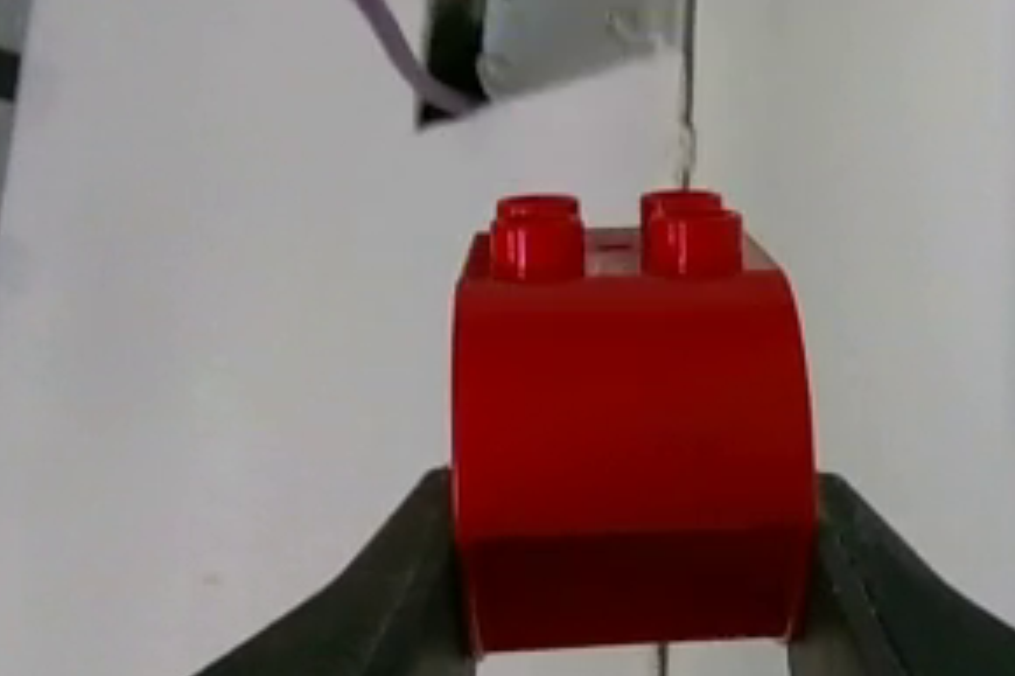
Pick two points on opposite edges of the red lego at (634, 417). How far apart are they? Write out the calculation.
True span ≈ 3.3 cm
Edge pixels: (453, 428), (806, 408)
Apparent span = sqrt((806 - 453)^2 + (428 - 408)^2) = 354 px
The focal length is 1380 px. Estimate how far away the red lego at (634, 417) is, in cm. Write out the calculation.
Distance = focal length * true span / apparent span = 1380 * 3.3 / 354 = 12.9 cm
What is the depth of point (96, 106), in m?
0.71
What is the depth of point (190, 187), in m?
0.62
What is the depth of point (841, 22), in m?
0.38
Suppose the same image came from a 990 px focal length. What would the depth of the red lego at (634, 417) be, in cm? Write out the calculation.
Distance = focal length * true span / apparent span = 990 * 3.3 / 354 = 9.2 cm
